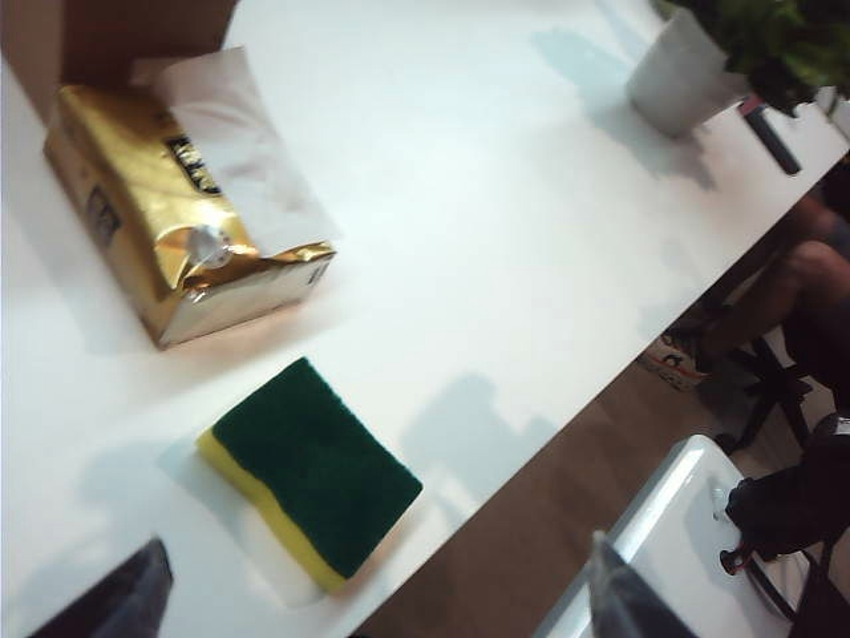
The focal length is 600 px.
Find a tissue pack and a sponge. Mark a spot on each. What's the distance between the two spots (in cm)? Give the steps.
Tissue pack: at (169, 233), depth ≈ 30.0 cm
Sponge: at (328, 491), depth ≈ 30.9 cm
Offset in the image plane ≈ 15.2 cm
Depth offset = 30.9 - 30.0 = 0.9 cm
Total distance = √(offset in the image plane² + depth offset²) = √(15.2² + 0.9²) = 15.2 cm
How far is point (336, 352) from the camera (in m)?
0.39
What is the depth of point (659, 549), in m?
0.46
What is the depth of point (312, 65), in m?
0.52
